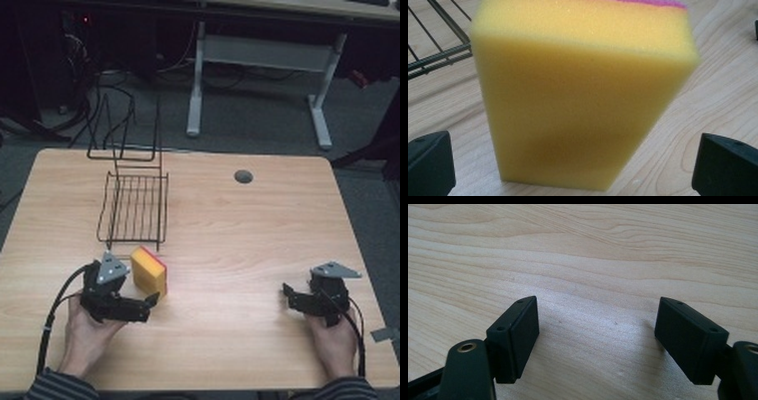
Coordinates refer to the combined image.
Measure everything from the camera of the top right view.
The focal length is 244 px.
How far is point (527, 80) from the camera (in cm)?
8.2
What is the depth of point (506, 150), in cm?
12.3
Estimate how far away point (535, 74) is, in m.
0.08
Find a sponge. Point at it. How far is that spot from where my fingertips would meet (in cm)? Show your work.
Where the fingertips would meet: pixel (569, 141), depth ≈ 11.4 cm
Sponge: pixel (580, 92), depth ≈ 8.5 cm
Ahead = object depth - fingertip depth = 8.5 - 11.4 = -2.9 cm
Right of the fingertips ≈ 0.1 cm
Down from the fingertips ≈ -1.9 cm
Distance = sqrt(ahead^2 + right^2 + down^2) = sqrt((-2.9)^2 + 0.1^2 + (-1.9)^2) = 3.5 cm
